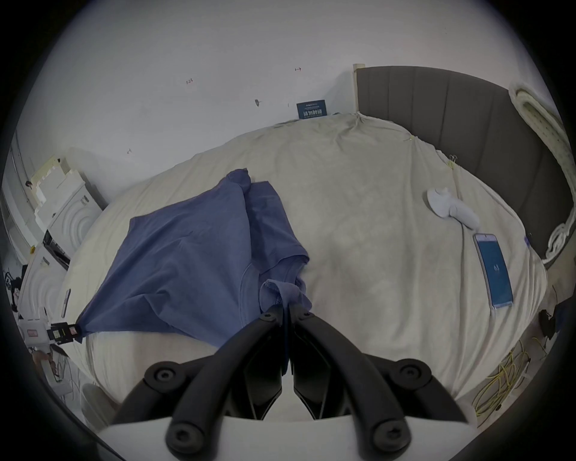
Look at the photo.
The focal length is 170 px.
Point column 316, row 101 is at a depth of 831 millimeters.
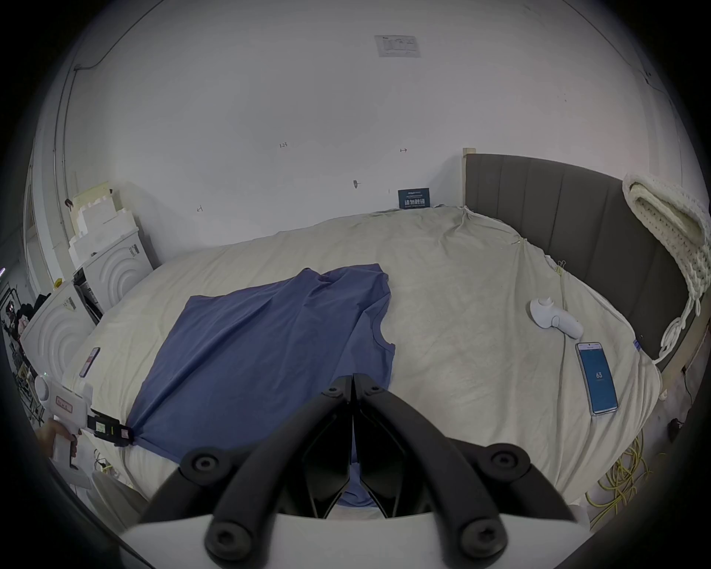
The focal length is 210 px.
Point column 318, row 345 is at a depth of 360 millimeters.
